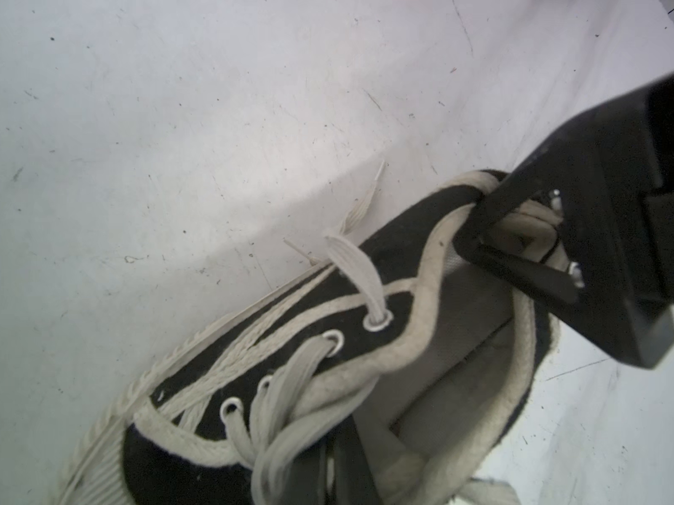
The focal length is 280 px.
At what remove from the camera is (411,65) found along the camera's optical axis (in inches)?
7.94

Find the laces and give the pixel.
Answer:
(284,402)

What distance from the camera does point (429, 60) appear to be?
0.681 feet

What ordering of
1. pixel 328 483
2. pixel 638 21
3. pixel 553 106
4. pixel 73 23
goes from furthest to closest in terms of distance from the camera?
pixel 638 21 > pixel 553 106 > pixel 73 23 > pixel 328 483

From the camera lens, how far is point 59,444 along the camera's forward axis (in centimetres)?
11.0

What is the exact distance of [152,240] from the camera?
0.437ft

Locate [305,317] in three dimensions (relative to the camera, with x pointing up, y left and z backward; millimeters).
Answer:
(-21, 11, -98)

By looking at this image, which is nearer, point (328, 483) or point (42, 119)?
point (328, 483)

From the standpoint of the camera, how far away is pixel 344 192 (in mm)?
168

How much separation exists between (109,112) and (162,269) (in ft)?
0.27

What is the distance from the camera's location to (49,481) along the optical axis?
107 millimetres

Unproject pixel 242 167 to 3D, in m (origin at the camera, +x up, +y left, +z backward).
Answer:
(0.043, 0.052, -0.153)

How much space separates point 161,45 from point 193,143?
0.188 ft

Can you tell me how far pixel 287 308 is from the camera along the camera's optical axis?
0.344 feet

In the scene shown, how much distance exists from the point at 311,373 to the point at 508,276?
3.62 inches

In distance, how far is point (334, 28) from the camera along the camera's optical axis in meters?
0.19

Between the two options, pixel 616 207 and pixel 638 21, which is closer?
pixel 616 207
